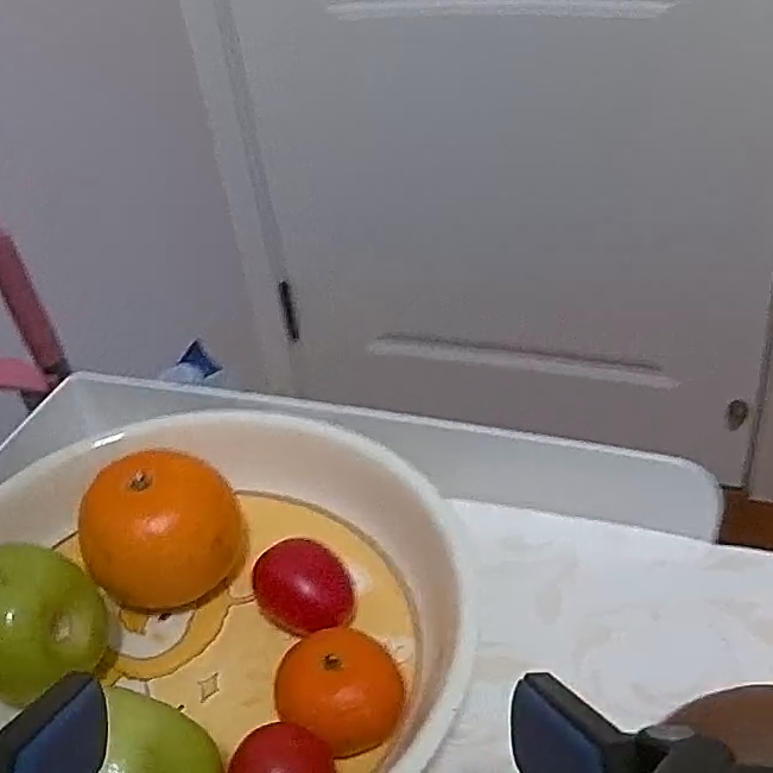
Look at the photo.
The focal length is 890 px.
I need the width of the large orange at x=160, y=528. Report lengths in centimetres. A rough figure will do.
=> 6 centimetres
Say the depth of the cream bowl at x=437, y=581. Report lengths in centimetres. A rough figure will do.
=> 28 centimetres
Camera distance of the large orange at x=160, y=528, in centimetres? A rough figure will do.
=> 29 centimetres
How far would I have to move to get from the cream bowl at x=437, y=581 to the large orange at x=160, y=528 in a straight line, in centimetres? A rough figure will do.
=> 9 centimetres
